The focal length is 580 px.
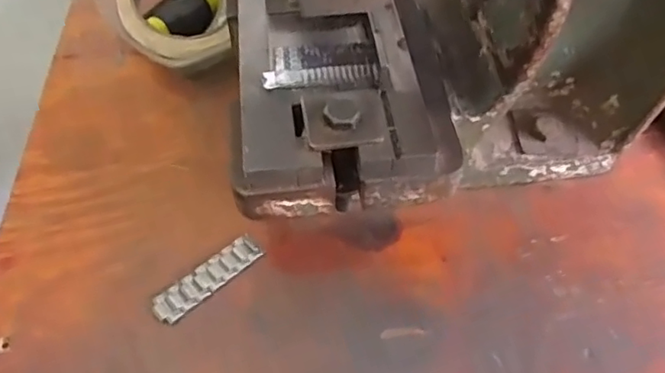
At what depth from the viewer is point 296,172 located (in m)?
0.302

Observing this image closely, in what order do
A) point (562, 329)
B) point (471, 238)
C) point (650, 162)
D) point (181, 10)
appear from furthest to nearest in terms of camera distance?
point (181, 10), point (650, 162), point (471, 238), point (562, 329)

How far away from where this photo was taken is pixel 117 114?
1.499 feet

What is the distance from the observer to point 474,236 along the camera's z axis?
0.385m

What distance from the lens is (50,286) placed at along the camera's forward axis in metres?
0.361

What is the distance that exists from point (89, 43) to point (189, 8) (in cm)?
10.3

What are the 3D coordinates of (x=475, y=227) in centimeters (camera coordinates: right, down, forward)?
(9.6, 2.8, 39.0)

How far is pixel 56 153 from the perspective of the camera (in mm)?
430

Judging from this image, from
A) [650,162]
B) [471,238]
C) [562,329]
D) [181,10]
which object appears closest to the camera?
[562,329]

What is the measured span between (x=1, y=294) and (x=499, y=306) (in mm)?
309

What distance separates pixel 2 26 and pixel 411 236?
53.5cm

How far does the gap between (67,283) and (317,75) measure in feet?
0.668

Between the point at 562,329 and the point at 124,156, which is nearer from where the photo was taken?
the point at 562,329

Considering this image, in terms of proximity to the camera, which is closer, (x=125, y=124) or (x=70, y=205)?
(x=70, y=205)

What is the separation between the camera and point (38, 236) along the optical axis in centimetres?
38.4

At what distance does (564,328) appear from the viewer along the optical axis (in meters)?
0.347

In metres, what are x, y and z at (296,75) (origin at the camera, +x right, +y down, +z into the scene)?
(-0.021, -0.064, 0.331)

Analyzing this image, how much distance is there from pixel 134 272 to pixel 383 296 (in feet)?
0.522

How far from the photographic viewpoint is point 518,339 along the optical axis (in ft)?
1.126

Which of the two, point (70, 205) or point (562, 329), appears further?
point (70, 205)

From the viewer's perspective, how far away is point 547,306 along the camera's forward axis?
35.6cm

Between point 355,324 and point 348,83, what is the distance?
0.142m

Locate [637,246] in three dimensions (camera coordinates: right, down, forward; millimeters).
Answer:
(199, 39, 377)
